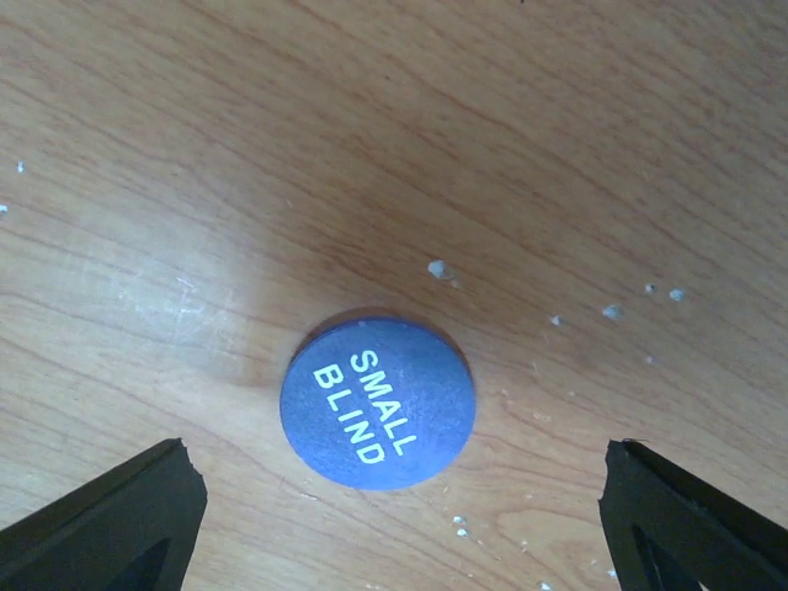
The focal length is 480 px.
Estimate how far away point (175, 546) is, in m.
0.084
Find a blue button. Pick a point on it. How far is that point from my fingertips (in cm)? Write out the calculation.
Where the fingertips would meet: at (399, 465), depth ≈ 9.5 cm
Blue button: at (378, 400), depth ≈ 11.5 cm
Ahead = object depth − fingertip depth = 11.5 − 9.5 = 2.0 cm
Right of the fingertips ≈ -0.5 cm
Down from the fingertips ≈ -0.9 cm
Total distance = √(ahead² + right² + down²) = √(2.0² + (-0.5)² + (-0.9)²) = 2.2 cm
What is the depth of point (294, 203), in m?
0.103
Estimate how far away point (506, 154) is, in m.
0.100
